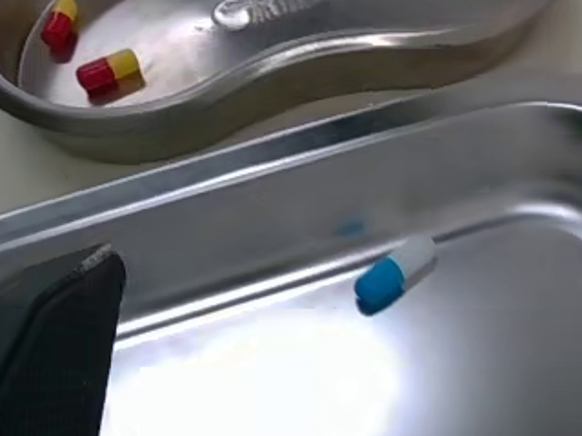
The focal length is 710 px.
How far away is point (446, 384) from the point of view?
0.16m

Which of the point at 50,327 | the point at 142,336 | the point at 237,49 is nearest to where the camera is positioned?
the point at 50,327

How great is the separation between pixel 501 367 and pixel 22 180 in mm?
145

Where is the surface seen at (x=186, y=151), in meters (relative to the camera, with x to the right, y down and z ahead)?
(-0.030, -0.019, 0.202)

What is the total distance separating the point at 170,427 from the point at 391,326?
0.06 m

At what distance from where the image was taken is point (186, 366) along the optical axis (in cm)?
17.0

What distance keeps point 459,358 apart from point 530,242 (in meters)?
0.04

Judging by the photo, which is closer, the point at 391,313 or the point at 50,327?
the point at 50,327

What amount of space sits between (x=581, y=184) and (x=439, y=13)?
82 mm

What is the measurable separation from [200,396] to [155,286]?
0.03m

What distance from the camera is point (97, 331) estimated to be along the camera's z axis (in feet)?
0.29

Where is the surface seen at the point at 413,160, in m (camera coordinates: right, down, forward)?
(0.029, -0.014, 0.169)

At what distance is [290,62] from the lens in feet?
0.62

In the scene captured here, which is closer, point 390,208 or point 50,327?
point 50,327

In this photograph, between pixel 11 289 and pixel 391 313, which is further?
pixel 391 313

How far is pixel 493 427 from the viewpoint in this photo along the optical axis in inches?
5.99

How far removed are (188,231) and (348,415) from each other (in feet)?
0.18

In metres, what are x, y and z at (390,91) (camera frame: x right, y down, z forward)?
(0.028, -0.036, 0.202)

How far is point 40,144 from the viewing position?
22.0 centimetres

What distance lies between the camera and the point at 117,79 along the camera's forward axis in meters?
0.22

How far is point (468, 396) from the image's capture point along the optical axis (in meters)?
0.16

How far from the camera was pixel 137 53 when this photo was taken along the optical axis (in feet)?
0.77

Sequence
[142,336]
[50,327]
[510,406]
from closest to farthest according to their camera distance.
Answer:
[50,327] < [510,406] < [142,336]
